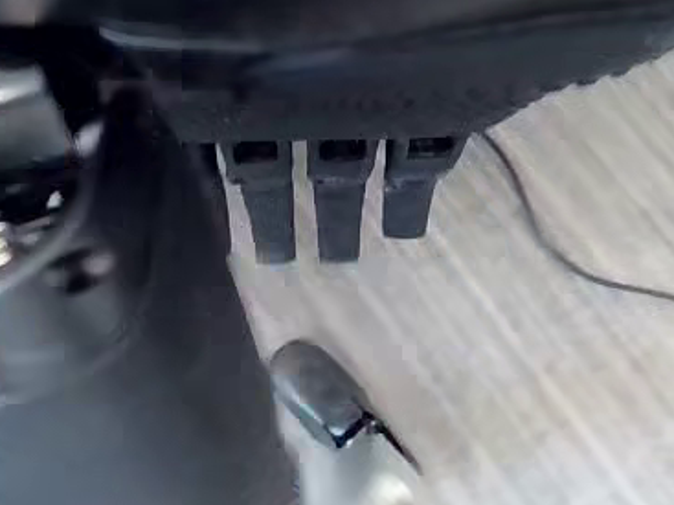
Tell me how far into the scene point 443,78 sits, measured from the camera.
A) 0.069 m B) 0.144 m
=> A
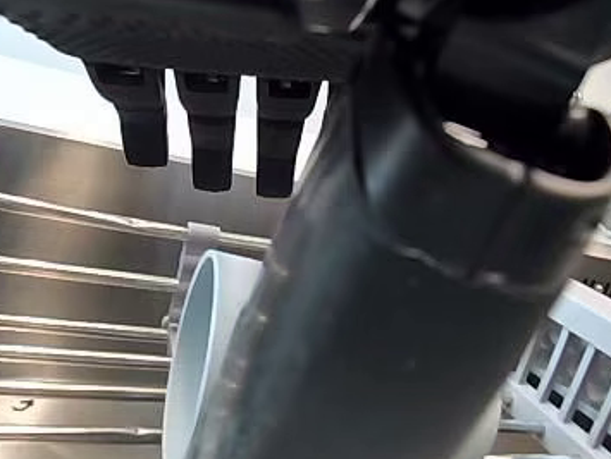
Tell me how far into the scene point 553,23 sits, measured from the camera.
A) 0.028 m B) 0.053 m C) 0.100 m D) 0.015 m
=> B
